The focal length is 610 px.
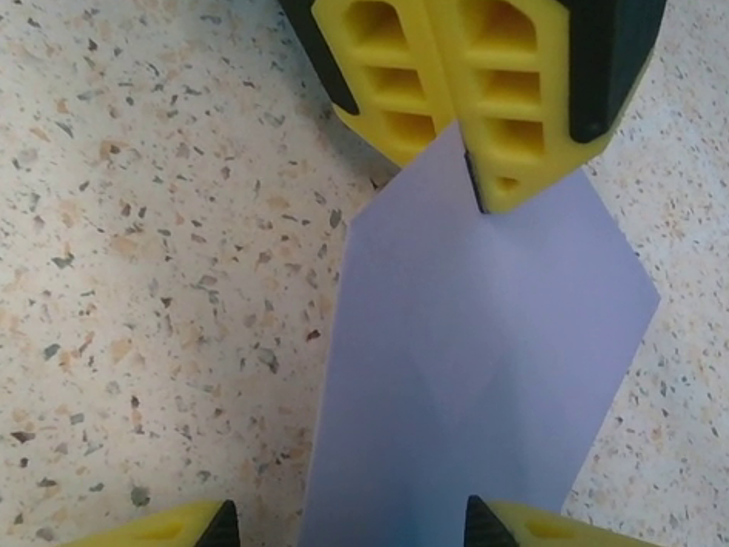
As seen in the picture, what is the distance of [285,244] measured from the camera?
0.137 m

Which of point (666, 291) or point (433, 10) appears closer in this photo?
point (433, 10)

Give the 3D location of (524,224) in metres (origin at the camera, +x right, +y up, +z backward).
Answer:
(0.038, 0.012, -0.144)

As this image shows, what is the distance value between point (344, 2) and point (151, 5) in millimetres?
65

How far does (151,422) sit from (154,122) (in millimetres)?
63

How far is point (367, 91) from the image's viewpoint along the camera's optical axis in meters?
0.109

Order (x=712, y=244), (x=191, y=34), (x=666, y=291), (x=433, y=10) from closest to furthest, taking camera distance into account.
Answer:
(x=433, y=10), (x=191, y=34), (x=666, y=291), (x=712, y=244)

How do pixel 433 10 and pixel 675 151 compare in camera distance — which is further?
pixel 675 151

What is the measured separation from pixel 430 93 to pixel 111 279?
0.068m

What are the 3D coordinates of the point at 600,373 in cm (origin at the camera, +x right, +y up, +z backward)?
(6.6, -2.8, -16.9)

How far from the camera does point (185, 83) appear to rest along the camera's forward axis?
0.134 meters

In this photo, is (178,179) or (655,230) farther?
(655,230)

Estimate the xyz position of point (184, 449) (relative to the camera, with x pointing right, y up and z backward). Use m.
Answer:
(-0.035, -0.034, -0.113)

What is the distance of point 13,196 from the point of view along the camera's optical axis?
0.359 feet

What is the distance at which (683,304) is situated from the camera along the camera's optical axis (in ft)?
0.696

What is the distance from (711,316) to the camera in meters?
0.219

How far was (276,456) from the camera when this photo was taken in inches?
4.81

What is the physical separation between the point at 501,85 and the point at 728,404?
0.172 m

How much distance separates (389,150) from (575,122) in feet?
0.128

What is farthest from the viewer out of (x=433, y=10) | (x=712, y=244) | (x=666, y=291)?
(x=712, y=244)

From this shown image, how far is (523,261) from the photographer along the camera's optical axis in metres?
0.144

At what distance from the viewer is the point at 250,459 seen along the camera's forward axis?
0.391 feet

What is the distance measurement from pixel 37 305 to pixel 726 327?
0.224 m
